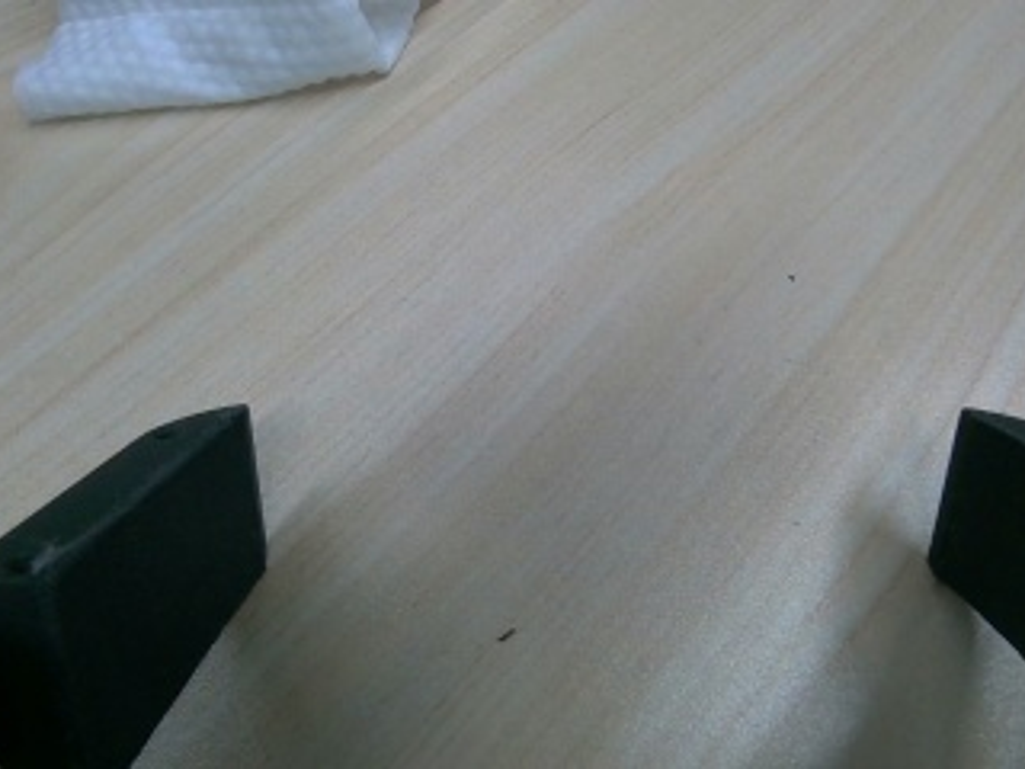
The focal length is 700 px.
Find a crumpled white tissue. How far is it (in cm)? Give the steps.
Location: (216, 56)
Endpoints: (33, 60), (395, 60)
Span in the image = 395 - 33 = 362 px
True span ≈ 6.9 cm
Depth = focal length × true span / span in the image = 700 × 6.9 / 362 = 13.3 cm
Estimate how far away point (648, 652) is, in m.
0.093
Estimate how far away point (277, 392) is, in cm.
11.0
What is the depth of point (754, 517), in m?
0.101
